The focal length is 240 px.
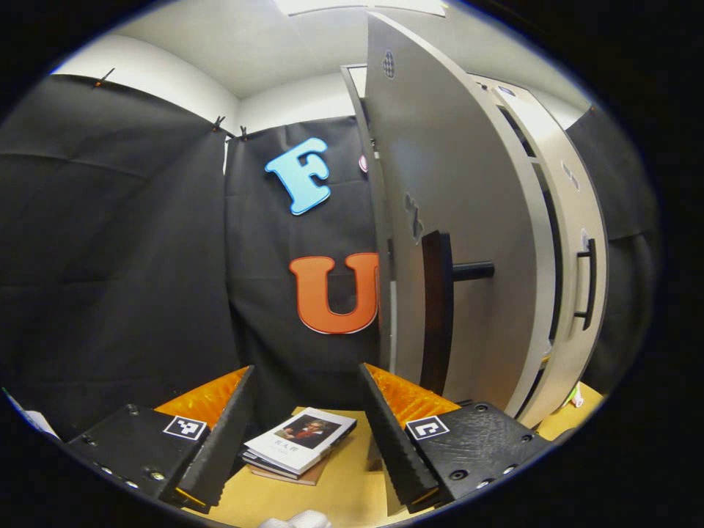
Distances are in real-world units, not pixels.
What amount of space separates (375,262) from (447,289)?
28.42 inches

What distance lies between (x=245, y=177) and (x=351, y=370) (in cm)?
97.3

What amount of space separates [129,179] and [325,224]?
2.391 ft

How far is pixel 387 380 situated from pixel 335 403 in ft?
2.834

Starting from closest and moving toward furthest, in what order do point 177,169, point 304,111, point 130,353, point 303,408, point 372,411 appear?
point 372,411 → point 130,353 → point 177,169 → point 303,408 → point 304,111

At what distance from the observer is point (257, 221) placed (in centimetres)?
84.4

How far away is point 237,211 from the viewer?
0.829m

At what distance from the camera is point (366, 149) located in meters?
0.321

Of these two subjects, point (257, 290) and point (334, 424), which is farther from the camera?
point (257, 290)

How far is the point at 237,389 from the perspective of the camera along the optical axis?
95mm

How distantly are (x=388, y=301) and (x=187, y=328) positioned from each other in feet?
2.185

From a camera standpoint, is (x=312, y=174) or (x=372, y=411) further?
(x=312, y=174)

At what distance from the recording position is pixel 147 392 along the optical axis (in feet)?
1.321

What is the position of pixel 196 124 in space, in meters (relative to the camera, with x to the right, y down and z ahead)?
(-0.604, -0.668, 0.637)

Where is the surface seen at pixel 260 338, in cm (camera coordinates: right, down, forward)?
(-33.8, 32.4, 79.9)

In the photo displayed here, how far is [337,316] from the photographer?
80.5cm

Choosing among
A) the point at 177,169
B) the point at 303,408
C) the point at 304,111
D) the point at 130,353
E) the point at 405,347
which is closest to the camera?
the point at 405,347

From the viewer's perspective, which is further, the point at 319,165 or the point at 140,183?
the point at 319,165

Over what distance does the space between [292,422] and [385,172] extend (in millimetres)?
716

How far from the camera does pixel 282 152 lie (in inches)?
34.30

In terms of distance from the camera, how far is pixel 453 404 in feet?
0.256

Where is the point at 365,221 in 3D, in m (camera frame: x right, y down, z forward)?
(0.052, -0.174, 0.845)

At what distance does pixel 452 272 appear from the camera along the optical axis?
10.1 cm
